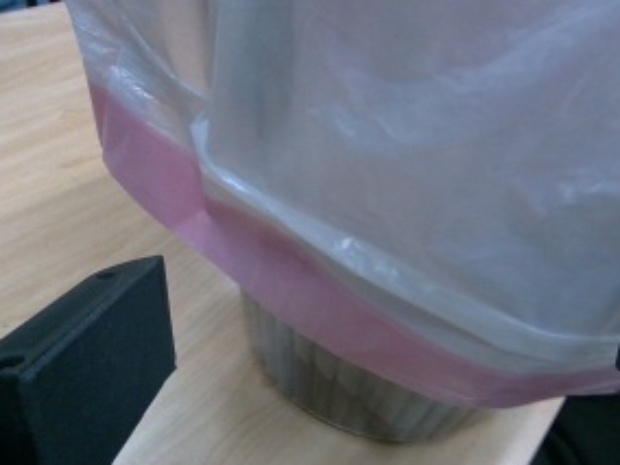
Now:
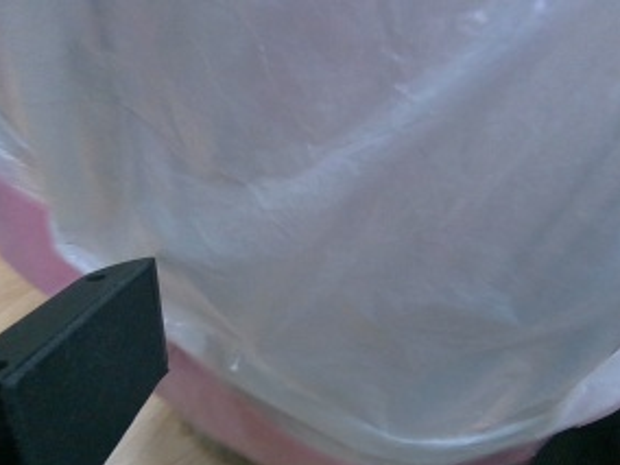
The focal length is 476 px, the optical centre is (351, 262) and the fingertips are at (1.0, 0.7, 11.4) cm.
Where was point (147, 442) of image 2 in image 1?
[233, 390]
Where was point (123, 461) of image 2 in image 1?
[212, 407]
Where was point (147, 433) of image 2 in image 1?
[233, 381]
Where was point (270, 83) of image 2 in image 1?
out of view
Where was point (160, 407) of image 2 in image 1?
[247, 354]
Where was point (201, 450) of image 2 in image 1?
[284, 401]
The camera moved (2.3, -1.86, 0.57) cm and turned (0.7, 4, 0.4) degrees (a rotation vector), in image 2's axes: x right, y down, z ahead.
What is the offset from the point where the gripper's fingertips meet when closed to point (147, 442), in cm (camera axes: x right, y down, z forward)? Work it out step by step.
Match in image 1: (233, 390)
Lens distortion: small
With the camera's turn undone = (233, 390) rotated by (-0.7, -4, -0.4) degrees = (198, 400)
Shift in x = 198 - 147 = 51 px
Pixels from centre = 198 - 351 = -153 px
Depth = (focal length · move right - pixels from centre · move ahead) / shift = (476 · 2.3 - (-153) · 0.57) / 51 = (1094.8 - (-87.21)) / 51 = 1182.01 / 51 = 23.2 cm
Right of the camera = (x - centre x) · depth / focal length = (147 - 351) · 23.2 / 476 = -9.9 cm
Down from the camera = (y - centre y) · depth / focal length = (442 - 262) · 23.2 / 476 = 8.8 cm
Offset = (right, down, depth) - fingertips = (-9.9, 8.8, 23.2) - (1.0, 0.7, 11.4) = (-10.9, 8.1, 11.8) cm
Between the fingers? no
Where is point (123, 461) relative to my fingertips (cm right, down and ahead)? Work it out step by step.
Match in image 1: (212, 407)
Lens distortion: small
With the camera's turn undone = (212, 407) rotated by (-0.7, -4, -0.4) degrees = (176, 418)
Shift in x = 176 - 123 = 53 px
Pixels from centre = 176 - 351 = -175 px
Depth = (focal length · move right - pixels from centre · move ahead) / shift = (476 · 2.3 - (-175) · 0.57) / 53 = (1094.8 - (-99.75)) / 53 = 1194.55 / 53 = 22.5 cm
Right of the camera ≈ -10.9 cm
Down from the camera ≈ 9.5 cm
Offset = (right, down, depth) - fingertips = (-10.9, 9.5, 22.5) - (1.0, 0.7, 11.4) = (-11.9, 8.8, 11.1) cm
Between the fingers? no
